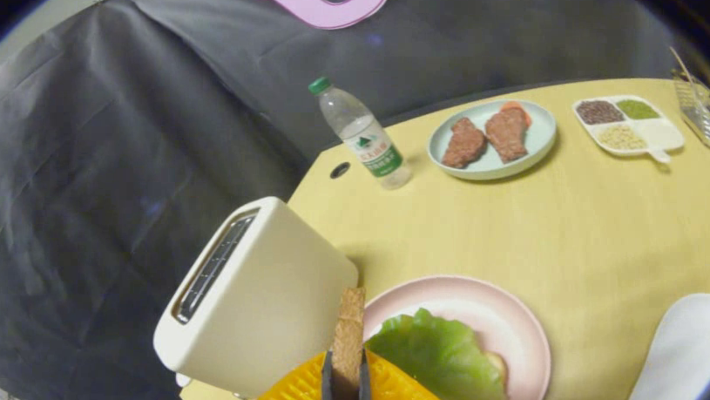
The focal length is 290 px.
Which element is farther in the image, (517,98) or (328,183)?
(328,183)

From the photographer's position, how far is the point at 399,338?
0.22 metres

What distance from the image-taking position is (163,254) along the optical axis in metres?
0.62

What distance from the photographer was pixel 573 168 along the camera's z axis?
27.2cm

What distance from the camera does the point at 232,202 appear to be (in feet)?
2.53

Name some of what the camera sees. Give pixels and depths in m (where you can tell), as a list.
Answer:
- pink plate (522, 327): 0.173 m
- yellow table (569, 222): 0.232 m
- green lettuce leaf (442, 357): 0.179 m
- clear container (699, 108)
- cream toaster (255, 301): 0.226 m
- empty white tray (683, 362)

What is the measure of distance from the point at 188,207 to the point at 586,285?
2.726 ft

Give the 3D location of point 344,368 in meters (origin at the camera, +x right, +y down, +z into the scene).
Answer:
(-0.005, 0.090, 0.112)

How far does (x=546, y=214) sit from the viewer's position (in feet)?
0.84

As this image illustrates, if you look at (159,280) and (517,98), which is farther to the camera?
(159,280)

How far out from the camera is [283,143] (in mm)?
895

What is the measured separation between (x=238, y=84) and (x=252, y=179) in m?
0.35

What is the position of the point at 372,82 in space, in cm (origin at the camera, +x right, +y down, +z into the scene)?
(4.4, -34.3, 66.5)

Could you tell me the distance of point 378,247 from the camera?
0.38m

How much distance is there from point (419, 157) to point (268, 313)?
1.256 ft

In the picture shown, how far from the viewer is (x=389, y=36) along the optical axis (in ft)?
1.77

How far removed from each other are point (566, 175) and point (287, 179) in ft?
2.56

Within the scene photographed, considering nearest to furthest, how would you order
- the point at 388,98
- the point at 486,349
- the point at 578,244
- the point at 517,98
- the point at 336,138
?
the point at 486,349 < the point at 578,244 < the point at 517,98 < the point at 388,98 < the point at 336,138
